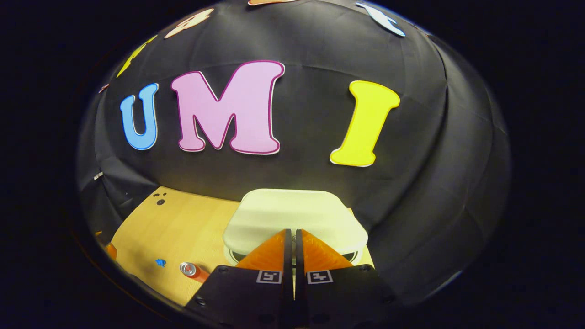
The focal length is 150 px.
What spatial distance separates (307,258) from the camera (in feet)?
0.278

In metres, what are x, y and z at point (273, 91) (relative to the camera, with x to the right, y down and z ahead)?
(-0.048, -0.218, 0.314)

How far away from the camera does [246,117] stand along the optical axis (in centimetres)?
35.3

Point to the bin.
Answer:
(297, 214)

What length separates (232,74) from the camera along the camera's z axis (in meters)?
0.274

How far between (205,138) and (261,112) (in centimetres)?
20.1

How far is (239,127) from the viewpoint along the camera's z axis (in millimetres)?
372

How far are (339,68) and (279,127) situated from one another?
24.4 cm

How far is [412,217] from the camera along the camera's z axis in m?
0.447

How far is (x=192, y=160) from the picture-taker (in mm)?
448

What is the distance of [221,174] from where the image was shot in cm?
49.8

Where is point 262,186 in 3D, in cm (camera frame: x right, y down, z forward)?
(-11.1, 7.0, 52.5)

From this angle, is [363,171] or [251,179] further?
[251,179]

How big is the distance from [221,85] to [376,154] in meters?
0.510

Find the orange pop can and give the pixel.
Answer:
(190, 269)

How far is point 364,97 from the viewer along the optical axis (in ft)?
1.003

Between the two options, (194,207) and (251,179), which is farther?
(194,207)

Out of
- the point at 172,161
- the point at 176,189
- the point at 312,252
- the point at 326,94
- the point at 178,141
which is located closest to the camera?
the point at 312,252

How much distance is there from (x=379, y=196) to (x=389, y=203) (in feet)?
0.278
